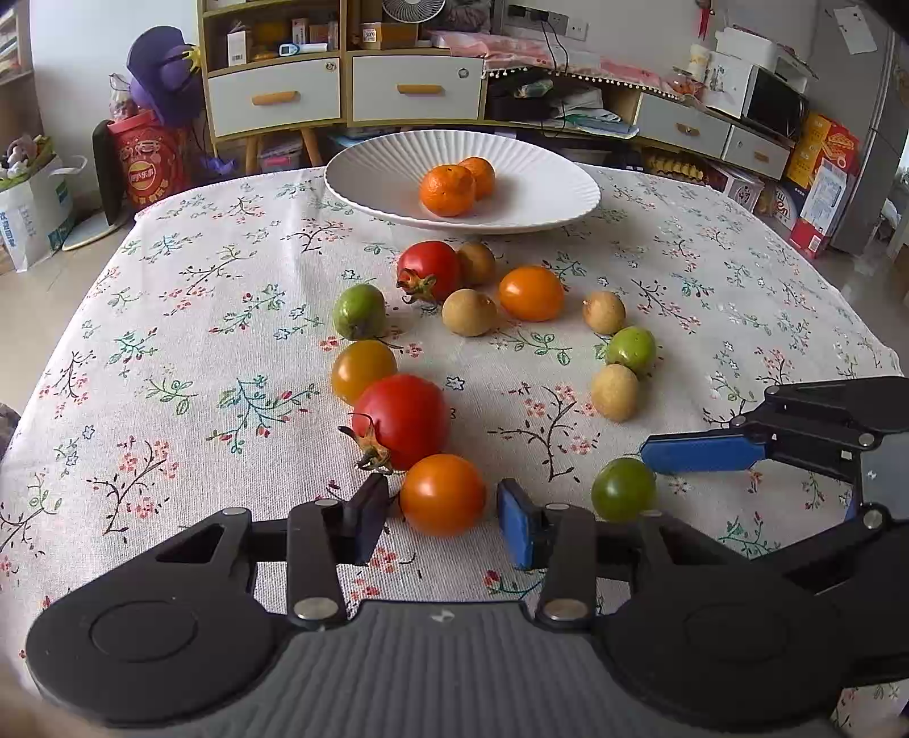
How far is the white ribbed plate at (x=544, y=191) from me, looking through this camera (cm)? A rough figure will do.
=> roughly 32 centimetres
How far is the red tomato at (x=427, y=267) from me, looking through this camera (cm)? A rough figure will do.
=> roughly 23 centimetres
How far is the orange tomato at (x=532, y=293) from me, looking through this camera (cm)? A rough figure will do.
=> roughly 23 centimetres
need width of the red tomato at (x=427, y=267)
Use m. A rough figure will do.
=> roughly 0.04 metres
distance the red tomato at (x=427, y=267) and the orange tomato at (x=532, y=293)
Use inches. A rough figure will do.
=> roughly 2 inches
